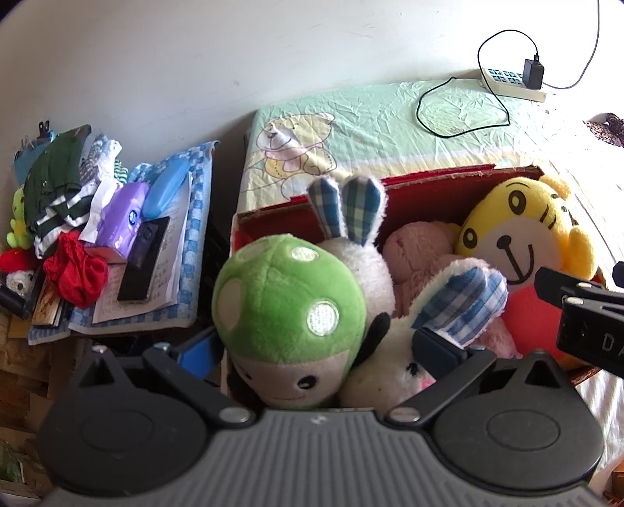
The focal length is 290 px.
Between the pink plush at pixel (421, 250) and the black phone at pixel (142, 257), the one lying at greater depth is the black phone.
Between the purple wipes pack at pixel (121, 218) and the red cardboard box at pixel (436, 179), the one lying at greater depth is the purple wipes pack.
Between the blue case at pixel (167, 187) and point (320, 369), the one lying at greater depth is the blue case at pixel (167, 187).
